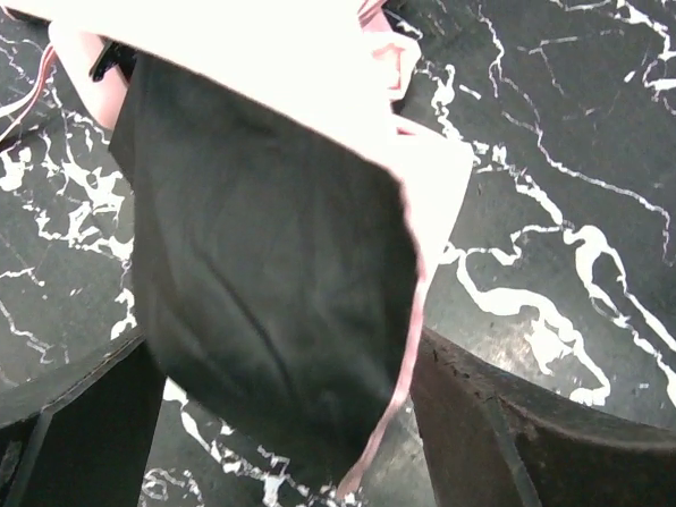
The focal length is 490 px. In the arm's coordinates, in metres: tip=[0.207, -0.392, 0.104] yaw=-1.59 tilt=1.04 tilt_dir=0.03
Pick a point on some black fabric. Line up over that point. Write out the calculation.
Black fabric: at (275, 260)
Where the gripper would land: (283, 335)
Offset right in the image ≈ 0.005 m
Offset up in the image ≈ 0.011 m
Image right, in the arm's axes = (cos(yaw), sin(yaw)) = (cos(-1.59), sin(-1.59)) = (-0.019, -1.000)
Image up, in the arm's axes = (-sin(yaw), cos(yaw)) = (1.000, -0.019)
Move = offset right × image right + offset up × image up = 0.005 × (-0.019, -1.000) + 0.011 × (1.000, -0.019) = (0.011, -0.005) m
Target = tip + move = (0.207, -0.392) + (0.011, -0.005) = (0.218, -0.397) m
Distance to move = √(0.011² + (-0.005)²) = 0.012 m
Lined up before the move (within 0.02 m)? 0.012 < 0.02, so yes
